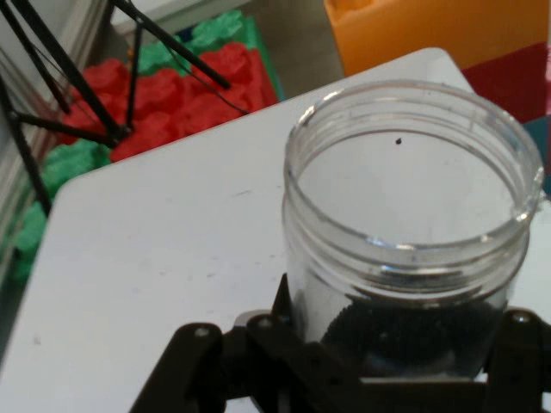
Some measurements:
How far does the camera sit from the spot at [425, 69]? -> 0.684 m
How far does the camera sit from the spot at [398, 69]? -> 0.705 m
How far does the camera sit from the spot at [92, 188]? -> 0.781 m
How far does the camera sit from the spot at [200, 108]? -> 0.927 m
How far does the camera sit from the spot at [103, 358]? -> 0.545 m
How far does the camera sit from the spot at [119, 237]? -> 0.676 m
